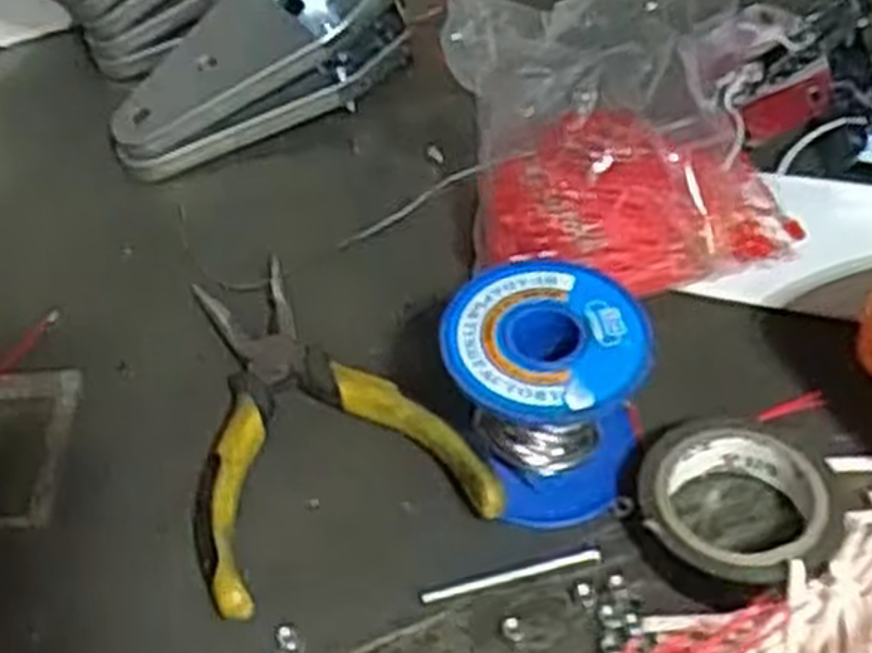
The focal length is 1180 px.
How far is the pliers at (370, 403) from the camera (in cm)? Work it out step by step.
Opposite edges: (220, 299), (220, 618)
Real size across the view ~ 11.1 cm
Apparent size = 618 - 299 = 319 px
Depth = focal length * real size / apparent size = 1180 * 11.1 / 319 = 41.1 cm
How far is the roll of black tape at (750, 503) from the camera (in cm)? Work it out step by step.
Opposite edges: (636, 506), (839, 506)
Real size across the view ~ 6.4 cm
Apparent size = 839 - 636 = 203 px
Depth = focal length * real size / apparent size = 1180 * 6.4 / 203 = 37.2 cm
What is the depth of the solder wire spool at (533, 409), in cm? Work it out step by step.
Opposite edges: (546, 258), (546, 529)
Real size across the view ~ 8.7 cm
Apparent size = 529 - 258 = 271 px
Depth = focal length * real size / apparent size = 1180 * 8.7 / 271 = 37.9 cm
